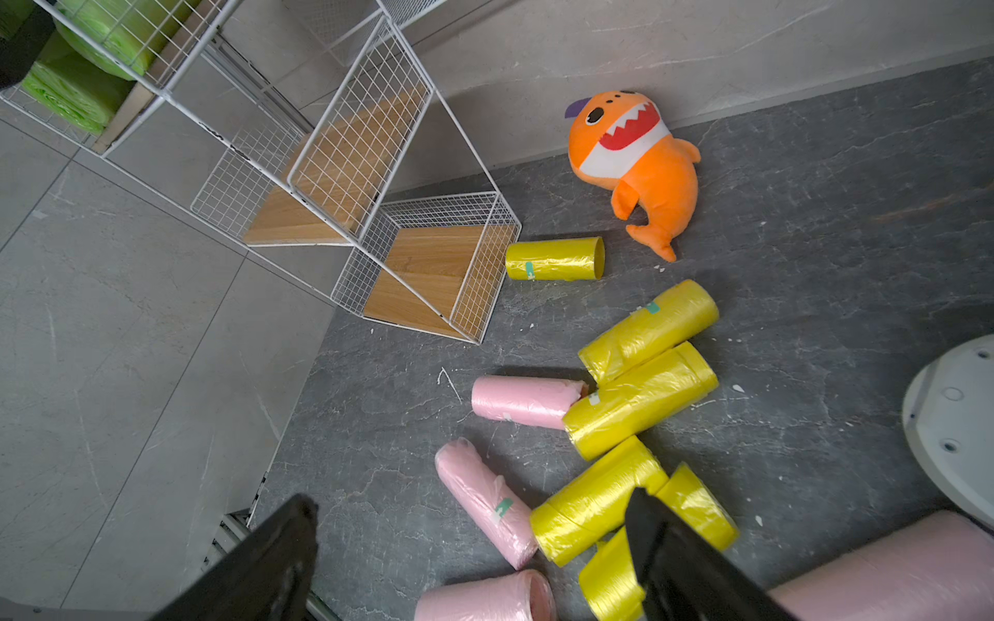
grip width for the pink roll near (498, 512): 50 mm
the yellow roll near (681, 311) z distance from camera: 347 mm
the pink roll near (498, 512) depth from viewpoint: 361 mm
